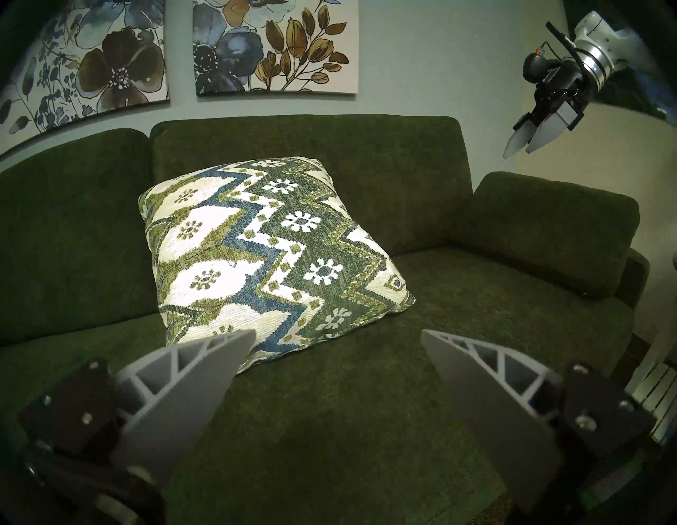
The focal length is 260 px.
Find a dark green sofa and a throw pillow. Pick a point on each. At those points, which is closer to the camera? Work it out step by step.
Dark green sofa: pixel (348, 422), depth ≈ 30.7 cm
Throw pillow: pixel (270, 253), depth ≈ 35.8 cm
Compare the depths: 30.7 < 35.8
Closer to the camera: dark green sofa
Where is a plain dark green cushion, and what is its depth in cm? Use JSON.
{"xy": [548, 234], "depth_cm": 56.4}
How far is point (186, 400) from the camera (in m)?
0.070
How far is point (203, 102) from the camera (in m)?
0.806
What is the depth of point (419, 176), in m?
0.778
